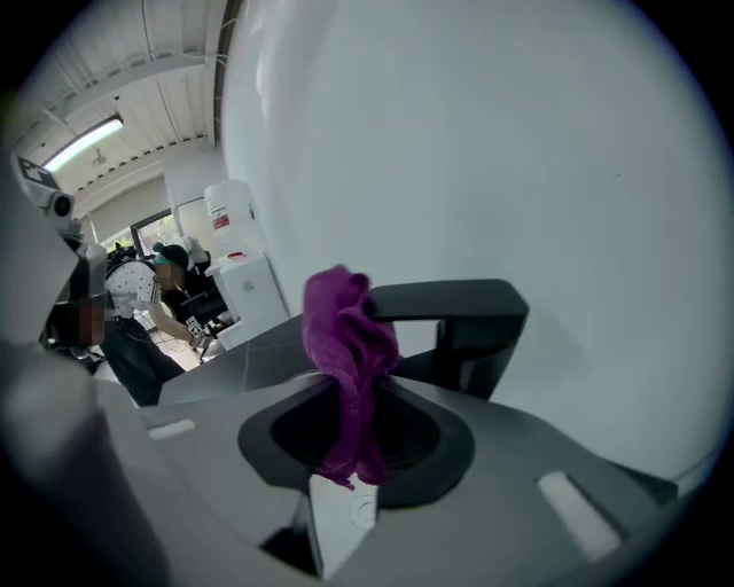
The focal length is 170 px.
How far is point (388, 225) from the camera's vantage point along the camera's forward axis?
0.660ft

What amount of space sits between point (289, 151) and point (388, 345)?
17.14 inches

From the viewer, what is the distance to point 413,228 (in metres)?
0.18

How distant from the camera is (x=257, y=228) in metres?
0.95

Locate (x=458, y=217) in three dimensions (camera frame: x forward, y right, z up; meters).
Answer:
(0.136, 0.080, 0.065)

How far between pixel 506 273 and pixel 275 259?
3.074ft

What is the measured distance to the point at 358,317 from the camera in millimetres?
106

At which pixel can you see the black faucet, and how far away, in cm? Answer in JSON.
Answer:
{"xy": [453, 303], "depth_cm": 9.5}

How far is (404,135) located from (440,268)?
139 millimetres

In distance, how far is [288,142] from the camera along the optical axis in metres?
0.29

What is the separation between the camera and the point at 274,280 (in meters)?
1.05

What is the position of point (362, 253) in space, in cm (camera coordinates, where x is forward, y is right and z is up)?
(26.4, -0.7, 5.7)

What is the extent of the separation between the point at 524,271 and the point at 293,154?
43.9 cm

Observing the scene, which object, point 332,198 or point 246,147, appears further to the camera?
point 246,147

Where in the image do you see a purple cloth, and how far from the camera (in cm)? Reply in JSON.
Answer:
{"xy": [344, 331], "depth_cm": 10.5}

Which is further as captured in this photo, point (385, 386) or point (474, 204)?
point (474, 204)

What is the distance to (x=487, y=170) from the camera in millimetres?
99

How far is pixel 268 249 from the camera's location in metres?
0.89

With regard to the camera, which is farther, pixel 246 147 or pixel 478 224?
pixel 246 147
